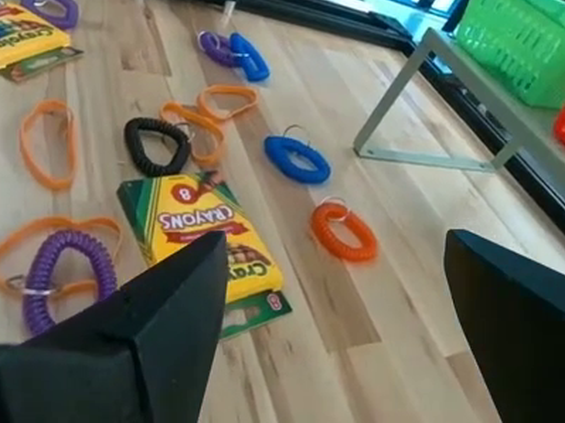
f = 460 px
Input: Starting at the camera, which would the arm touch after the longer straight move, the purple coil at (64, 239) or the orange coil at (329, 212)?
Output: The orange coil.
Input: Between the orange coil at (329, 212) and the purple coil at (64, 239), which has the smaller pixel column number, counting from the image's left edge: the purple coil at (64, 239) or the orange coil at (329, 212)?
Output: The purple coil.
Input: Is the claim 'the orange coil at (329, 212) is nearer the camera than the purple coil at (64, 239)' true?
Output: No.
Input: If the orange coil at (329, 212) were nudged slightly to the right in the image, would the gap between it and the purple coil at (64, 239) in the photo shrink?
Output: No.
